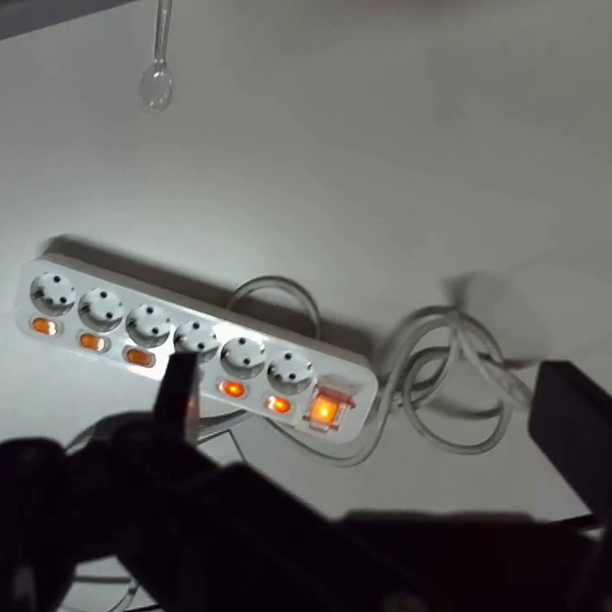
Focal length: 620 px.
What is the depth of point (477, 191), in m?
0.538
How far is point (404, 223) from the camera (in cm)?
54.5
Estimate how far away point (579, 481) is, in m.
0.139
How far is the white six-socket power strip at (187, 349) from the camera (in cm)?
52.0
